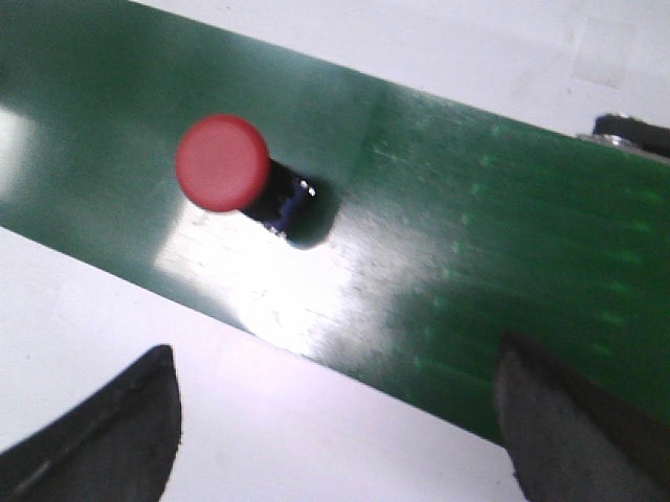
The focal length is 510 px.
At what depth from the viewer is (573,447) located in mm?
83

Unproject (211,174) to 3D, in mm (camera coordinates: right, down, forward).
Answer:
(-42, -23, 183)

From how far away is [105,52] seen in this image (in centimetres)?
30.1

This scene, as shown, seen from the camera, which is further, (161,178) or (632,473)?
(161,178)

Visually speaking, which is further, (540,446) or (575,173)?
(575,173)

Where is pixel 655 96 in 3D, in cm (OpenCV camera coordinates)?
(19.4, -8.5, 31.1)

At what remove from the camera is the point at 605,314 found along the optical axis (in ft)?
0.79

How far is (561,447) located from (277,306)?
19.2 cm

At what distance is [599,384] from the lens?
0.24 m

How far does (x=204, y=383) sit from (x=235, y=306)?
10.0cm

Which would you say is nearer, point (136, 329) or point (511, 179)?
point (511, 179)

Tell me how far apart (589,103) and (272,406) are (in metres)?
0.27

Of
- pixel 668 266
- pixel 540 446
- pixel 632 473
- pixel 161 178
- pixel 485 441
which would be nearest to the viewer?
pixel 632 473

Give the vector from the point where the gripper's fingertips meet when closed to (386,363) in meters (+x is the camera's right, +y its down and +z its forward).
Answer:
(0.024, 0.029, 0.138)

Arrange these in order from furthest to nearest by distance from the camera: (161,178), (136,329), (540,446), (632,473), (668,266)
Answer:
(136,329), (161,178), (668,266), (540,446), (632,473)

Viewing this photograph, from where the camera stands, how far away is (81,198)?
294mm

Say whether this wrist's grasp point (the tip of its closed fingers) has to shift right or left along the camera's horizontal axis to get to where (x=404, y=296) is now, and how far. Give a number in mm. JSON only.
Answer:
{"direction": "right", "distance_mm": 33}

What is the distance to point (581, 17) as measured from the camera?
32.3cm

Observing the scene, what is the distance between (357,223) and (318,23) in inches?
6.62

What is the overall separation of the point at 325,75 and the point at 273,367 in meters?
0.18

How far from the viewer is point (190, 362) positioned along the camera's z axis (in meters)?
0.35

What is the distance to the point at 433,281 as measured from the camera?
0.26m

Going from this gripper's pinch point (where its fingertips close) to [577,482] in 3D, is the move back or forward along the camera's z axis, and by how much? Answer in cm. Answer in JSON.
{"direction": "back", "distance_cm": 3.5}

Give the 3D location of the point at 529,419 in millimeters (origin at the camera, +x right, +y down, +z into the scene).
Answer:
(37, 34, 98)

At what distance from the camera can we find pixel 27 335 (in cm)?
37.1

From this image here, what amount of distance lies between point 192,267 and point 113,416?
0.20 meters

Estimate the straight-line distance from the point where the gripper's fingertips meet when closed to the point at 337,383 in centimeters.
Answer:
22.1
